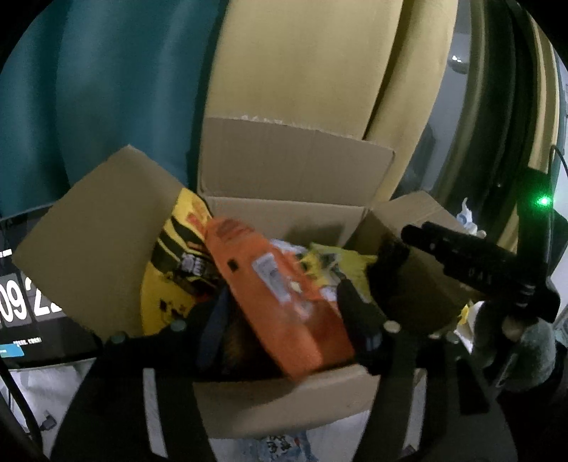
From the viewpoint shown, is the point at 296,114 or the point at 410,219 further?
the point at 410,219

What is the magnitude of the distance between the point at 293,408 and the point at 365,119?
0.31 meters

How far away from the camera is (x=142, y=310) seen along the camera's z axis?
10.4cm

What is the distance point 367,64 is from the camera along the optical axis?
186 mm

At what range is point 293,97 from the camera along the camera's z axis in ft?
0.69

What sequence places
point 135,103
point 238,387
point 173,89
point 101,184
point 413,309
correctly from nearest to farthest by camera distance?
point 238,387
point 101,184
point 135,103
point 173,89
point 413,309

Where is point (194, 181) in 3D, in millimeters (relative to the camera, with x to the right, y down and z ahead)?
(-124, -67, 283)

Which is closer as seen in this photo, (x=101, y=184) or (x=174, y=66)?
(x=101, y=184)

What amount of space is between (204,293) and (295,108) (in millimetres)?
209

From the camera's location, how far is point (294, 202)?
31.1 cm

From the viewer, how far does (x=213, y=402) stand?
0.09 m

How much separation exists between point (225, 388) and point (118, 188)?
17.0 centimetres

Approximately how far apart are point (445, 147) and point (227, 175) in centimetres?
107.4

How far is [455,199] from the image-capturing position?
856 mm

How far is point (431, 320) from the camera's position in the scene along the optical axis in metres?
0.20

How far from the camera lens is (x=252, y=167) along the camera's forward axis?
259 millimetres

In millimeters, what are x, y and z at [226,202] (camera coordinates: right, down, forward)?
(-76, -36, 284)

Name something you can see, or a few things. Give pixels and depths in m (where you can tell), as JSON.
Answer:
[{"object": "yellow-and-black bag", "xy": [174, 270], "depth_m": 0.138}, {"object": "small packet", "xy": [280, 444]}, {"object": "open cardboard box", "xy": [295, 167], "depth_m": 0.270}, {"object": "orange snack bag", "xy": [270, 284]}, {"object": "clock", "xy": [21, 306]}]
